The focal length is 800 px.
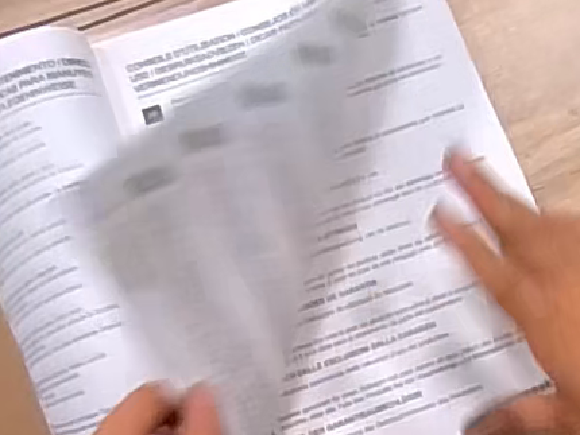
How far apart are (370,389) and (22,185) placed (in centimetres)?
21.6

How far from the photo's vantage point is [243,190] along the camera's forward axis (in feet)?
1.149

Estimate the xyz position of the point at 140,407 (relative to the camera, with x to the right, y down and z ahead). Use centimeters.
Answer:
(-6.4, 8.1, 33.9)

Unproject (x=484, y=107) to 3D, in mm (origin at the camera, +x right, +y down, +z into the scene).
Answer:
(113, -63, 470)

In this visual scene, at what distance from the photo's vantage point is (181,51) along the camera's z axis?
477mm

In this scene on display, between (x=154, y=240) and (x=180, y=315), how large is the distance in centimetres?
3.8

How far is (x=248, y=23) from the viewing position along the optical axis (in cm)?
48.3

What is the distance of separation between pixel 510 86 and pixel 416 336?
15.7 centimetres

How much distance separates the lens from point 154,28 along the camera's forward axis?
48.2cm

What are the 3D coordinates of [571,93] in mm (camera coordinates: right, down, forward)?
(163, -71, 471)

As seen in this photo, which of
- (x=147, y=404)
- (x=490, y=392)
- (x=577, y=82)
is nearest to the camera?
(x=147, y=404)

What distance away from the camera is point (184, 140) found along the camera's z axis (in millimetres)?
328

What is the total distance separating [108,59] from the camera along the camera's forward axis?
0.472m

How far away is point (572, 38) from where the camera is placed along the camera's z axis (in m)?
0.477

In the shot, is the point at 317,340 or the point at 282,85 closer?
the point at 282,85

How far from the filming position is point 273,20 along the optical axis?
1.577 ft

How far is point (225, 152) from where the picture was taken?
34.1 centimetres

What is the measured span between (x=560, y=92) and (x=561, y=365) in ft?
0.661

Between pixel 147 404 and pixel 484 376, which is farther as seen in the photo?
pixel 484 376

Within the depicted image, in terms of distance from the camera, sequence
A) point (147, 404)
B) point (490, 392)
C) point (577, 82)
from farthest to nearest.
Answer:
point (577, 82)
point (490, 392)
point (147, 404)

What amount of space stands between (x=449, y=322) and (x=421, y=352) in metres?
0.023

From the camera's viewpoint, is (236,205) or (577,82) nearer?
(236,205)

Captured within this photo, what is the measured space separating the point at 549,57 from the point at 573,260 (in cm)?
17.1
